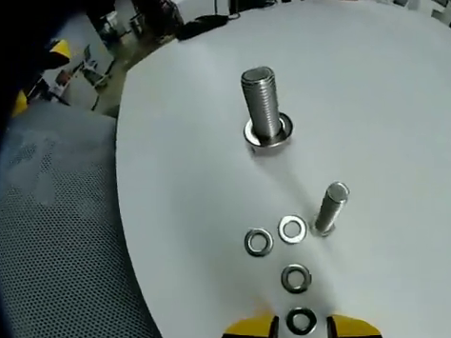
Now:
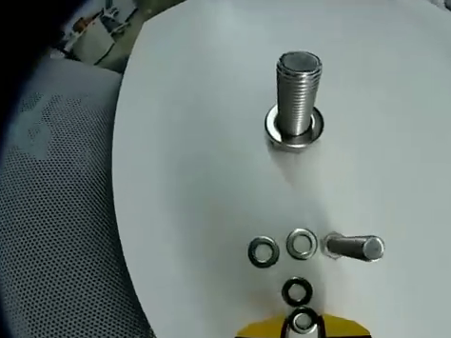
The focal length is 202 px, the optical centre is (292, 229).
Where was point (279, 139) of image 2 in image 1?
[257, 143]
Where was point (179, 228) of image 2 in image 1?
[181, 234]
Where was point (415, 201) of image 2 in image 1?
[393, 175]
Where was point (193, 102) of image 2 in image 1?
[183, 129]
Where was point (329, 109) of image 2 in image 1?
[299, 114]
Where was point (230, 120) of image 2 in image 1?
[216, 138]
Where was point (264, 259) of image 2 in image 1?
[260, 248]
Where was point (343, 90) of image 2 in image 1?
[308, 96]
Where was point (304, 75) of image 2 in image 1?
[262, 82]
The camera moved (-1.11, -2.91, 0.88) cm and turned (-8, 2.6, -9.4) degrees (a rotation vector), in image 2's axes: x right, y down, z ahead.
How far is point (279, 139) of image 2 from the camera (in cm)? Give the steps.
Same point in image 1: (257, 143)
Lens distortion: too large to triangulate
Depth by eye ≈ 11.5 cm
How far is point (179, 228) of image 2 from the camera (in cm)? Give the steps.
Same point in image 1: (181, 234)
Lens distortion: too large to triangulate
Depth by eye ≈ 12.6 cm
